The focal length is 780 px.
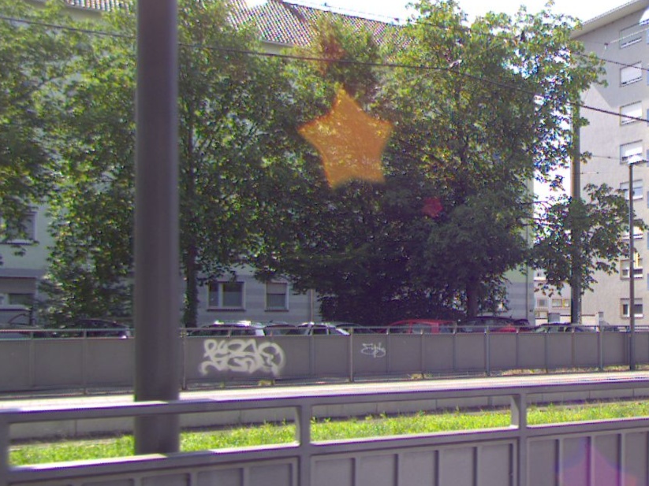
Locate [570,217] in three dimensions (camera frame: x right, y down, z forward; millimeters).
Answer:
(8162, -904, 25113)

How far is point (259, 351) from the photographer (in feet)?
45.5

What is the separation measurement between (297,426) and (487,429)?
2.50 meters

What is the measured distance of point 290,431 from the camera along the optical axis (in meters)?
9.41

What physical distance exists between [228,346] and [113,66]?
11.7 metres

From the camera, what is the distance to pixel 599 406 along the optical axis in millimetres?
10750

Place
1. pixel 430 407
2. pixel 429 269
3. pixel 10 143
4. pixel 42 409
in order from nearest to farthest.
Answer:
pixel 42 409, pixel 430 407, pixel 10 143, pixel 429 269

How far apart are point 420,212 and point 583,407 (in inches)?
685

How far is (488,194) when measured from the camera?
988 inches

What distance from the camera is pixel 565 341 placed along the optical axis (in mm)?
15778

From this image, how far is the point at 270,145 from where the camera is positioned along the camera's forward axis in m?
24.7

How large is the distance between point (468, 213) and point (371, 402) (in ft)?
46.3

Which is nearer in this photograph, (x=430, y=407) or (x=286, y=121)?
(x=430, y=407)

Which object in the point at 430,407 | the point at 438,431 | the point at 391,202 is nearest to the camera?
the point at 438,431

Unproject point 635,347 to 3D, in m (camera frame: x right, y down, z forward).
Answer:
(6.91, 2.23, 16.36)

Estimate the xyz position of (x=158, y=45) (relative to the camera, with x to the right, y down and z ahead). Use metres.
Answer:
(-0.44, -0.52, 2.34)

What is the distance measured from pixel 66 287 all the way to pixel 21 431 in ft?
51.4

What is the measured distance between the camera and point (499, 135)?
84.4ft

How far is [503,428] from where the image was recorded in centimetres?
883

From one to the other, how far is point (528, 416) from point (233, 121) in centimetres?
1673

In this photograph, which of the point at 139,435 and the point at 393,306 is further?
the point at 393,306

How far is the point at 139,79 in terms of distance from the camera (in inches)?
88.3

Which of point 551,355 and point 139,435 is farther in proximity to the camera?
point 551,355
